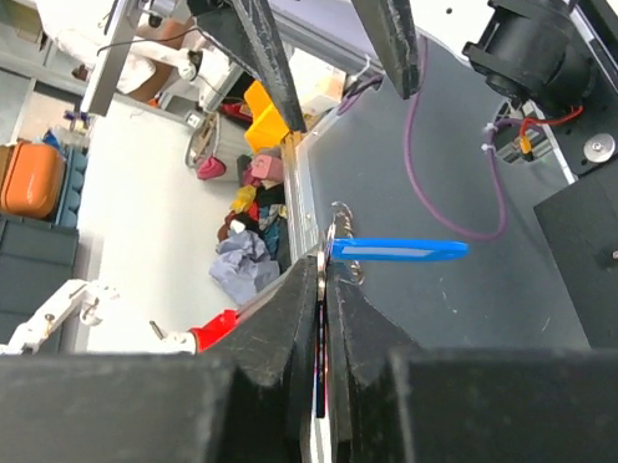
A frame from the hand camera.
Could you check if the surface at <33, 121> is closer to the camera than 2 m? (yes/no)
No
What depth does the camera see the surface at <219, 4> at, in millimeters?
That's 172 mm.
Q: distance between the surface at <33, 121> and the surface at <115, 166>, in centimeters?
Just about 58.1 cm.
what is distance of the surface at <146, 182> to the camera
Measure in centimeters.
It's roughly 264.3 cm from the lens.
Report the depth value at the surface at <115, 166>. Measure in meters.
That's 2.588 m.
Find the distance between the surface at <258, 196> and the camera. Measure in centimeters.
Looks like 268.9 cm.
